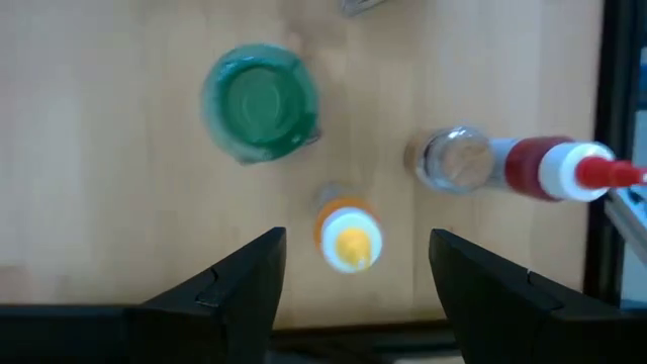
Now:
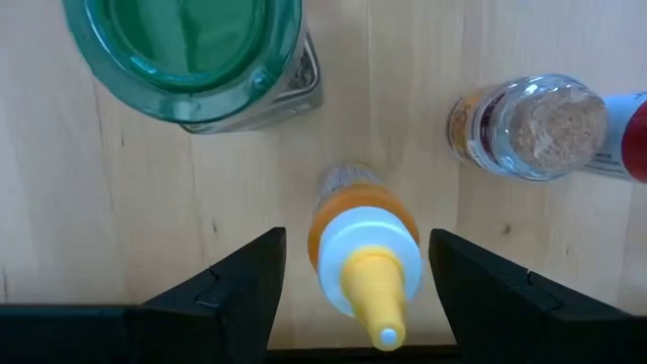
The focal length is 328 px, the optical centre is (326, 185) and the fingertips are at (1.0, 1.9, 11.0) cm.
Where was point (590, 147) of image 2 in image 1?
[485, 172]
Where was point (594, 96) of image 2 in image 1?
[486, 140]
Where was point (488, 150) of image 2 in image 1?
[428, 174]
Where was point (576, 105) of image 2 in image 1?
[475, 146]
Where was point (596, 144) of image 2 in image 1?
[488, 170]
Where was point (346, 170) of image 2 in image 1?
[333, 188]
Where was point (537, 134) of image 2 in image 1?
[454, 165]
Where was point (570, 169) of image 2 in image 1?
[476, 186]
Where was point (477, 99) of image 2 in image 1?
[421, 140]
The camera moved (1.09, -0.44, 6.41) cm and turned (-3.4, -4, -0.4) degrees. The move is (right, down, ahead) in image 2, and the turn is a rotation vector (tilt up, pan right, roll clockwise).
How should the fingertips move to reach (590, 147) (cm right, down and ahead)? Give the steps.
In image 1: (485, 172)
Lens distortion: small
Corrected for the turn = (485, 172) rotated by (3.4, 4, 0.4) degrees = (515, 153)
Shift in x = 515 - 590 = -75 px
Pixels from centre = 515 - 326 = 189 px
Depth = (focal length * move right - pixels from centre * move ahead) / shift = (328 * 1.09 - 189 * 6.41) / (-75) = (357.52 - 1211.49) / (-75) = -853.97 / (-75) = 11.4 cm
Right of the camera = (x - centre x) * depth / focal length = (590 - 326) * 11.4 / 328 = 9.2 cm
Down from the camera = (y - centre y) * depth / focal length = (147 - 185) * 11.4 / 328 = -1.3 cm
From the fingertips = (right, down, depth) - fingertips = (9.2, -1.3, 11.4) - (1.0, 1.9, 11.0) = (8.2, -3.2, 0.4) cm
Would the fingertips close on that exact spot? no
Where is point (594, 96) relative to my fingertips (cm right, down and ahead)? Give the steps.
In image 1: (486, 140)
Lens distortion: small
Corrected for the turn = (486, 140) rotated by (3.4, 4, 0.4) degrees = (518, 119)
Shift in x = 518 - 594 = -76 px
Pixels from centre = 518 - 326 = 192 px
Depth = (focal length * move right - pixels from centre * move ahead) / shift = (328 * 1.09 - 192 * 6.41) / (-76) = (357.52 - 1230.72) / (-76) = -873.2 / (-76) = 11.5 cm
Right of the camera = (x - centre x) * depth / focal length = (594 - 326) * 11.5 / 328 = 9.4 cm
Down from the camera = (y - centre y) * depth / focal length = (96 - 185) * 11.5 / 328 = -3.1 cm
From the fingertips = (right, down, depth) - fingertips = (9.4, -3.1, 11.5) - (1.0, 1.9, 11.0) = (8.4, -5.0, 0.5) cm
Would the fingertips close on that exact spot? no
